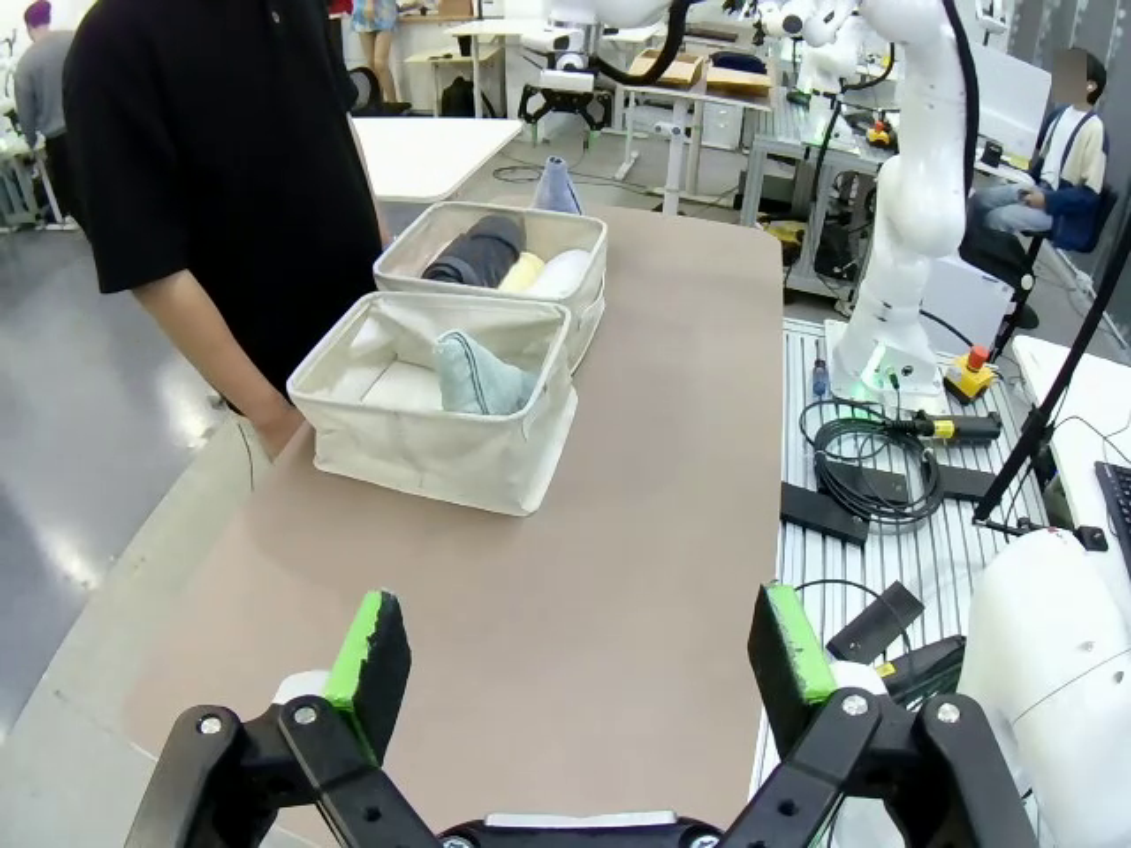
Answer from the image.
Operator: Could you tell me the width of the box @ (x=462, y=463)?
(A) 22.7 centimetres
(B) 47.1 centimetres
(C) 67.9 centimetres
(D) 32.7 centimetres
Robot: (D)
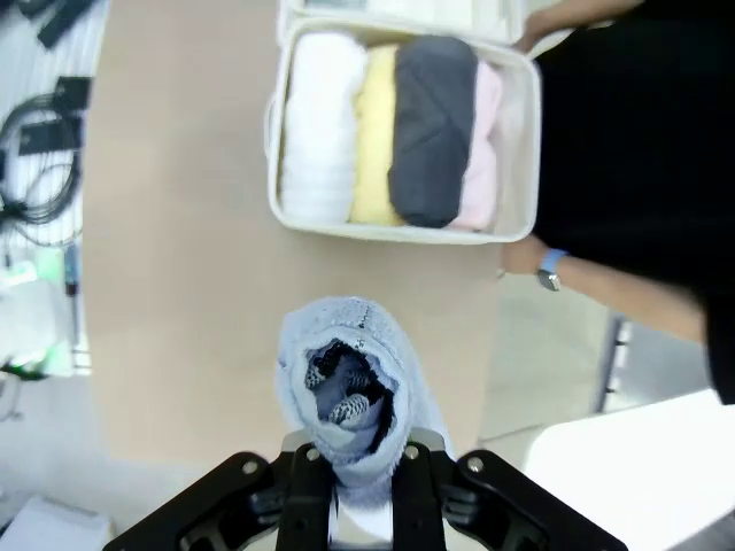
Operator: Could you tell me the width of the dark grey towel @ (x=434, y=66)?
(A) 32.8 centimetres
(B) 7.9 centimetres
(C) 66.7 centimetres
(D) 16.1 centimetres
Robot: (B)
